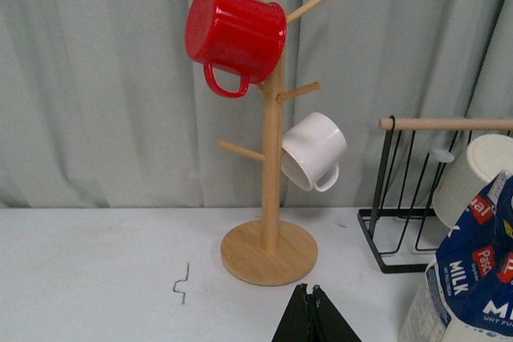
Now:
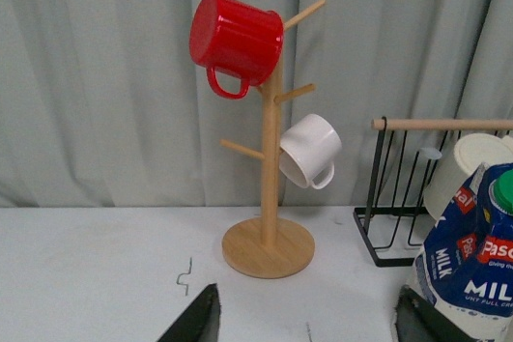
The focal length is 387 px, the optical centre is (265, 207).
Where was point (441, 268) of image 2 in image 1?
[455, 283]
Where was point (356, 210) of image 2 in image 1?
[361, 211]
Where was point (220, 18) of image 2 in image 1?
[218, 11]
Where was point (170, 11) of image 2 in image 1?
[165, 2]
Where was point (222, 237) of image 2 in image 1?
[221, 241]
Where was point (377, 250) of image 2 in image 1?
[383, 256]
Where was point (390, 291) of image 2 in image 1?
[398, 299]
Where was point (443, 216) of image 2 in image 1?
[457, 226]
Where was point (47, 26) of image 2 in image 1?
[35, 18]
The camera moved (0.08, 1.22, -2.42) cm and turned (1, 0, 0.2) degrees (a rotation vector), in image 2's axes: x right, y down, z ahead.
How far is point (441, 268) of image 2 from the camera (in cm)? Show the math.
Same point in image 1: (455, 283)
Lens distortion: small
Without the rotation = (455, 283) rotated by (-1, 0, -0.2) degrees = (456, 289)
Shift in y = 289 - 268 = 21 px
Pixels from centre = 289 - 207 = 82 px
Depth = (focal length × move down - pixels from centre × move ahead) / shift = (387 × 1.22 - 82 × (-2.42)) / 21 = (472.14 - (-198.44)) / 21 = 670.58 / 21 = 31.9 cm
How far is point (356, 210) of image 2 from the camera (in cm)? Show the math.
Same point in image 1: (361, 211)
Lens distortion: small
Without the rotation = (361, 211) rotated by (-1, 0, -0.2) degrees = (361, 217)
Shift in y = 217 - 210 = 7 px, too small to triangulate
Depth by eye ≈ 59.8 cm
